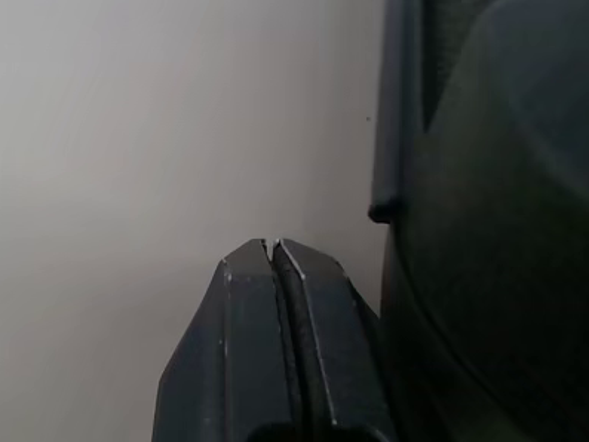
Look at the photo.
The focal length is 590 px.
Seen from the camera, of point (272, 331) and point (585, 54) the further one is point (585, 54).
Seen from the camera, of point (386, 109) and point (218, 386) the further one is point (386, 109).
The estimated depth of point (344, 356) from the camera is 7 centimeters.
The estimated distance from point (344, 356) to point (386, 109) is 5 centimeters.
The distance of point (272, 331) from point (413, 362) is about 2 centimeters.
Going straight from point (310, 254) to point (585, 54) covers 5 centimeters.
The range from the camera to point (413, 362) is 8 centimeters.
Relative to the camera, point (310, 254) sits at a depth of 8 centimeters.
